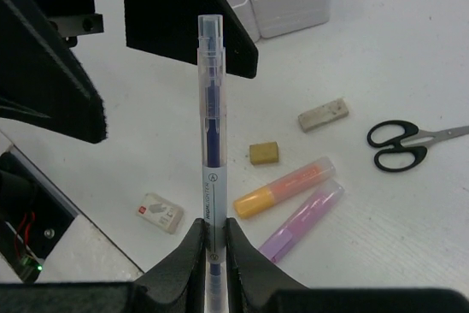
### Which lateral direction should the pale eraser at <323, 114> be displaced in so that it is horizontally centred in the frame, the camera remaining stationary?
left

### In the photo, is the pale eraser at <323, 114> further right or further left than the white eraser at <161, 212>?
right

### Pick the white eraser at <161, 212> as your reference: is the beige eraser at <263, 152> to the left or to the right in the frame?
right

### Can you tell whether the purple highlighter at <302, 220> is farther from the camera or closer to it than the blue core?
farther

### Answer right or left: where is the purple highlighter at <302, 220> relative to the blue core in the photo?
right

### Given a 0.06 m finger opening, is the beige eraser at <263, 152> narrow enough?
yes

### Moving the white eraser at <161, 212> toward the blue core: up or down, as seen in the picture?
up

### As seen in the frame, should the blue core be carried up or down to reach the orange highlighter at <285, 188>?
down

